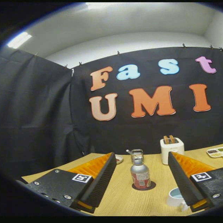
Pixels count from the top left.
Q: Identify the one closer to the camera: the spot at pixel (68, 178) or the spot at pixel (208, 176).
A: the spot at pixel (208, 176)
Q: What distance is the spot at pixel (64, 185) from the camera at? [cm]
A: about 5.9 cm
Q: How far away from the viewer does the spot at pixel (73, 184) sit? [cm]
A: about 6.1 cm
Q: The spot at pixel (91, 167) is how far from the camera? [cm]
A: about 10.0 cm
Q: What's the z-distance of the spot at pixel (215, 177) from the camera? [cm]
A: about 4.0 cm
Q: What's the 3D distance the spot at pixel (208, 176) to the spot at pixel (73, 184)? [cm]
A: about 9.5 cm
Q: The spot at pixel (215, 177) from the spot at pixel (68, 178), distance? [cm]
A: about 10.7 cm
